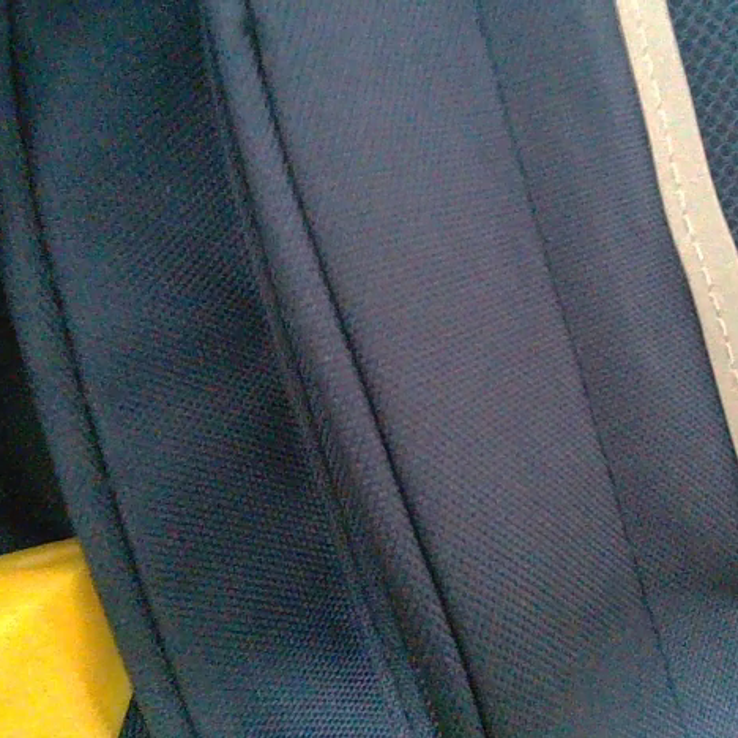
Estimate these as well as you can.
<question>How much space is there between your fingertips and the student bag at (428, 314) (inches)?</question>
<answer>1.6 inches.</answer>
